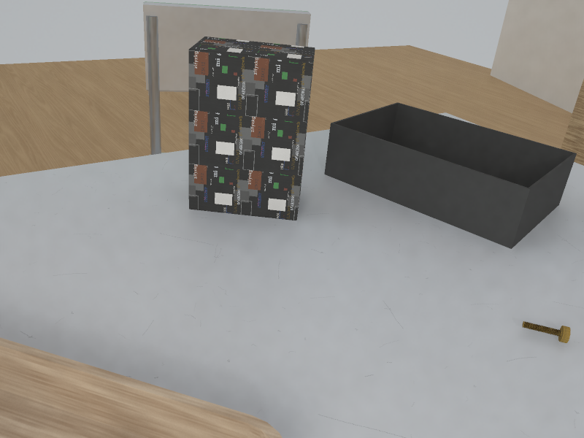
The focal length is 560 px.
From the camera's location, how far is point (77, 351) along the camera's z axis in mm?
357

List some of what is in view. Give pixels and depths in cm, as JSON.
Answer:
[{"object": "bin", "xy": [447, 181], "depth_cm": 55.0}, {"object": "box", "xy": [247, 126], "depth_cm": 50.1}, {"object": "bolt", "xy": [561, 333], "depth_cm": 40.6}]

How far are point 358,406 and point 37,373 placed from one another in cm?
18.4

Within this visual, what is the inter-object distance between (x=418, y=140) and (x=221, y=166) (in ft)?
1.011

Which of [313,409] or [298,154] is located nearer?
[313,409]

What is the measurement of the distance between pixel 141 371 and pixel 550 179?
0.427 meters

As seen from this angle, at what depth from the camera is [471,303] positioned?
44.3cm

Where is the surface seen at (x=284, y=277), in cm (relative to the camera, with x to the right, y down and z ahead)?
(-0.6, 4.8, 45.2)

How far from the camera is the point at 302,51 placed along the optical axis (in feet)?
1.650

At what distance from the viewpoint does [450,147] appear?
693 mm

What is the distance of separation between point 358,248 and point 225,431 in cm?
25.8

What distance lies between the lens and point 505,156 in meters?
0.651

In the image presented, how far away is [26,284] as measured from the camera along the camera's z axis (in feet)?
1.362

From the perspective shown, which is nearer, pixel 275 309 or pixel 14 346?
pixel 14 346

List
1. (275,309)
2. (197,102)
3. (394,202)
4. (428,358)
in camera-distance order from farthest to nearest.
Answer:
(394,202) > (197,102) > (275,309) > (428,358)

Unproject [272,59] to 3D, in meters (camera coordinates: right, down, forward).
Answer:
(-0.016, -0.135, 0.472)

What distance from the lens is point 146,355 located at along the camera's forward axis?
1.179 ft

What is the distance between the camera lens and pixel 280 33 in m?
1.443
